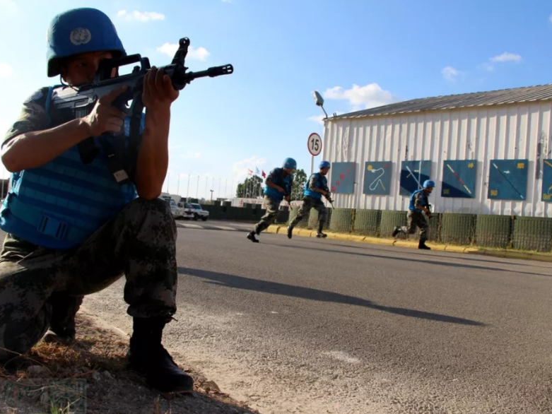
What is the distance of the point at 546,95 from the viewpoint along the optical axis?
1389 centimetres

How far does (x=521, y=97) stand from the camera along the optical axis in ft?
47.6

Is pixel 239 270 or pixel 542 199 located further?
pixel 542 199

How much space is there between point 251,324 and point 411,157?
43.9ft

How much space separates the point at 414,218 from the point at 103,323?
34.2 feet

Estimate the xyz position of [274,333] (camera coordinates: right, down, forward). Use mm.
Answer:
(-9, 792, 3155)

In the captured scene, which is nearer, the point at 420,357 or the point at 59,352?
the point at 59,352

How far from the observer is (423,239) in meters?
12.1

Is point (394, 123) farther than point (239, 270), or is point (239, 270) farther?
point (394, 123)

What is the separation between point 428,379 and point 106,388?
1.52m

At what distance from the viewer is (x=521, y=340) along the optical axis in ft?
10.5

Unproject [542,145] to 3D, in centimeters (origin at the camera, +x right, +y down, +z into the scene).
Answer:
(710, -163, 1336)

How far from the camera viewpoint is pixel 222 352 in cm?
272

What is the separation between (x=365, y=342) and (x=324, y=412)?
1.11 m

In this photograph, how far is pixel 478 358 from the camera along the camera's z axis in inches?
110

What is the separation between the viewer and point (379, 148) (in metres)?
16.6

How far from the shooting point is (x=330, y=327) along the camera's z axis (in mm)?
3351

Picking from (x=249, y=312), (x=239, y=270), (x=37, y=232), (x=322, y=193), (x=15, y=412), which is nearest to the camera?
(x=15, y=412)

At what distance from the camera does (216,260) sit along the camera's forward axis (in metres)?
6.57

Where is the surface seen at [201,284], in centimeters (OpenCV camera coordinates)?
(-71, 74, 481)

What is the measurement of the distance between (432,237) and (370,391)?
12155 mm

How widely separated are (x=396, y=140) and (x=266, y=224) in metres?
7.59

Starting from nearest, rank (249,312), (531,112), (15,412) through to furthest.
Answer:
(15,412) → (249,312) → (531,112)
